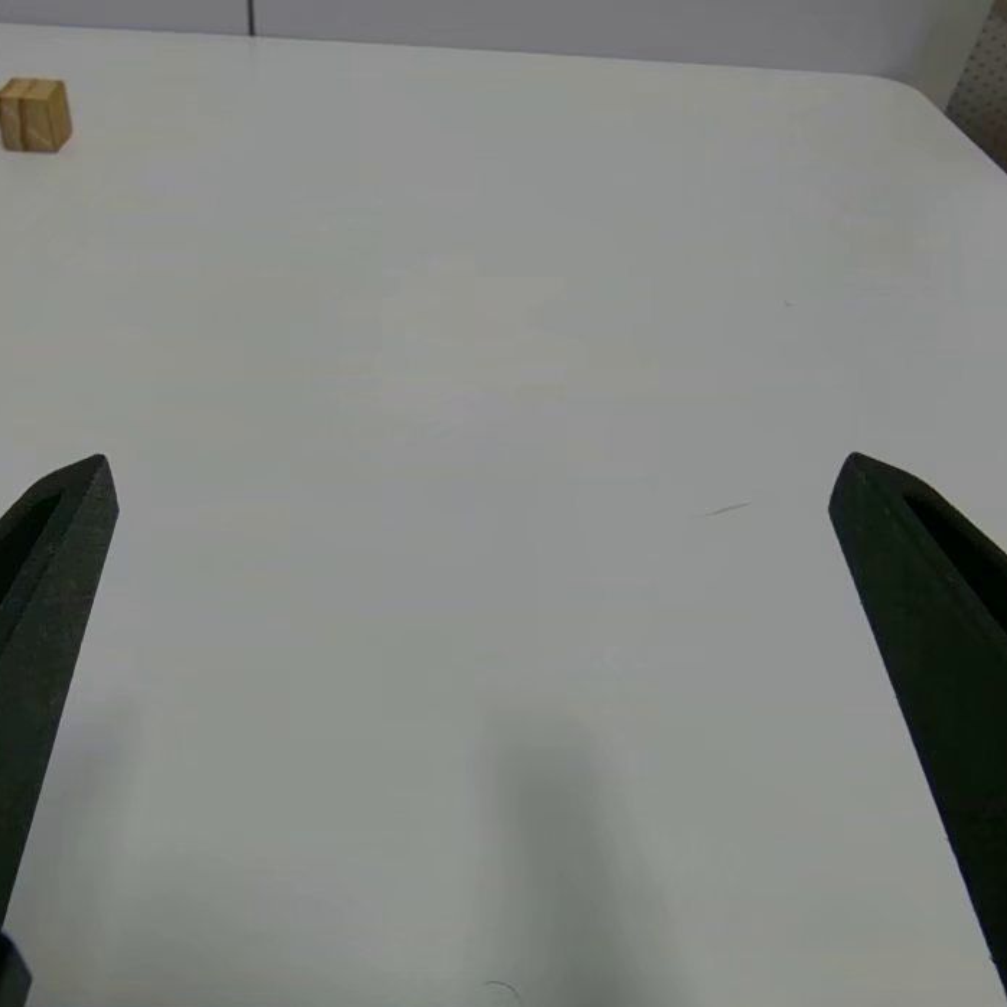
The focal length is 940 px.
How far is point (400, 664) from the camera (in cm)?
23.0
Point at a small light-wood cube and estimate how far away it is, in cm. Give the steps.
Location: (32, 98)
Edges: (33, 78), (33, 150)
Apparent size = 150 - 78 = 72 px
Actual size ~ 3.1 cm
Distance = focal length * actual size / apparent size = 940 * 3.1 / 72 = 40.5 cm
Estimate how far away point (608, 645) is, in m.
0.238
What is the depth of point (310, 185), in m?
0.422
